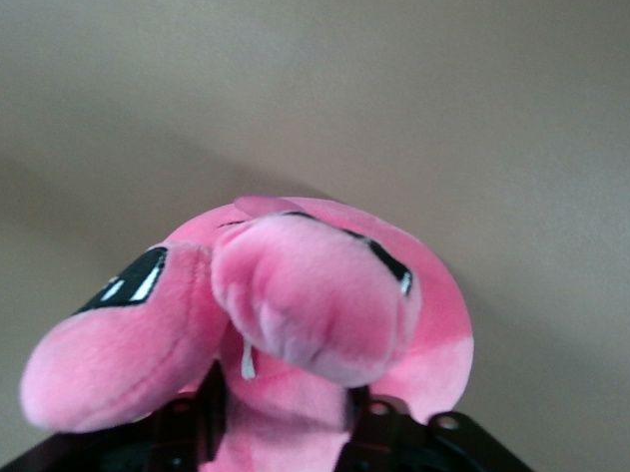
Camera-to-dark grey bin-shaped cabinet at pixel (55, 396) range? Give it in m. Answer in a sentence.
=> I don't see any dark grey bin-shaped cabinet in this image.
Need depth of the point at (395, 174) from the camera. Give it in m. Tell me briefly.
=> 0.247 metres or so.
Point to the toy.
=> (315, 295)
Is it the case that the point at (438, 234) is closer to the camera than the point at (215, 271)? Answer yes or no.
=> No.
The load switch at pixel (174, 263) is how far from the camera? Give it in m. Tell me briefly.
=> I can't spot any load switch.
